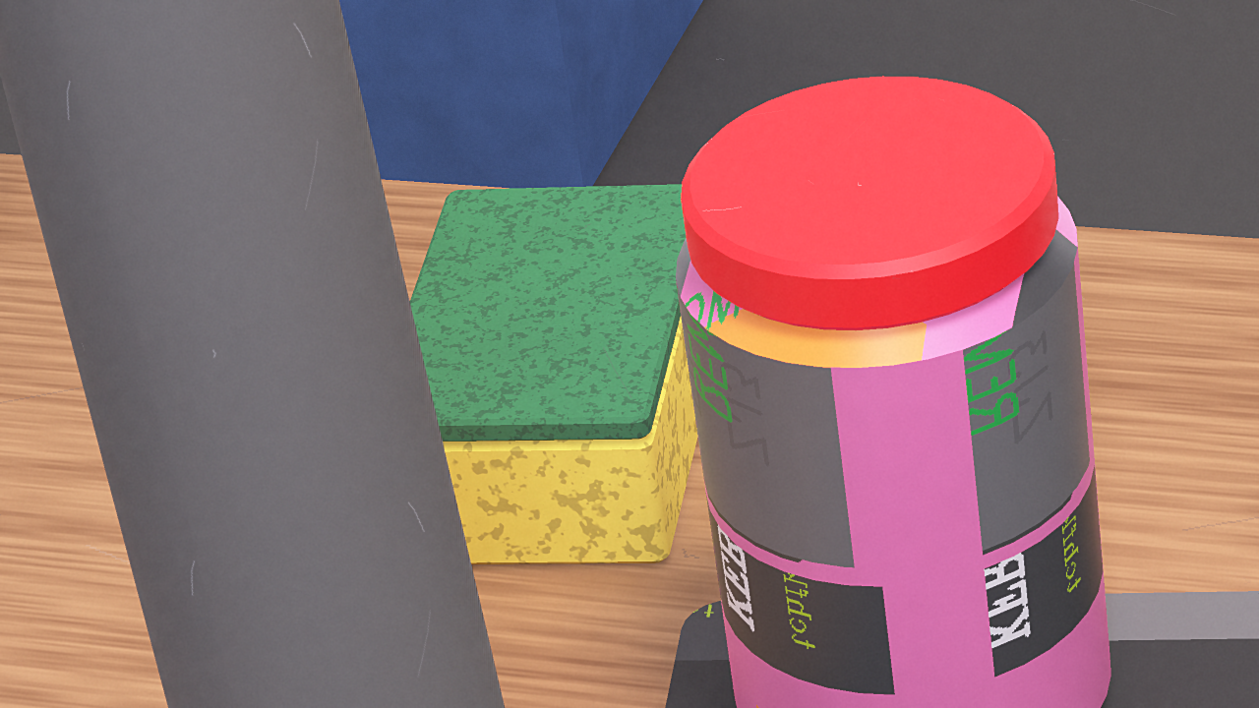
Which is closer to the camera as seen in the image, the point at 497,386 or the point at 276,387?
the point at 276,387

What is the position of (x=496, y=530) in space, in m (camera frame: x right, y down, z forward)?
(-0.030, 0.039, 0.957)

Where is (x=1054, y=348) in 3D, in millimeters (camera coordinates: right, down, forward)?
(82, -1, 829)

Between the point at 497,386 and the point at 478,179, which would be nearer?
the point at 497,386

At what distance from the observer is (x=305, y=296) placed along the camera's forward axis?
0.558 m

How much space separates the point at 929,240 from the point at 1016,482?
5.7cm

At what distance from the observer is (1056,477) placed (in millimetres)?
843

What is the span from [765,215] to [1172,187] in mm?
1770

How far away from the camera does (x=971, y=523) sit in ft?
2.735

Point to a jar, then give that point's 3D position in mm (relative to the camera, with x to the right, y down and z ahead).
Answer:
(894,403), at (50, 9, 815)

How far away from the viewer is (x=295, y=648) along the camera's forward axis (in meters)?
0.572

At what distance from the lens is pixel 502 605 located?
0.952 meters

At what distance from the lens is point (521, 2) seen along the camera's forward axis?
2562 mm

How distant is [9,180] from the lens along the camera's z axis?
1.135 metres

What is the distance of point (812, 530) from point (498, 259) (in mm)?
180

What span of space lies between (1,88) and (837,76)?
563 mm

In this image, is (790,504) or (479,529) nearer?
(790,504)

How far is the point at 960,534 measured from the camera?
83.4 cm
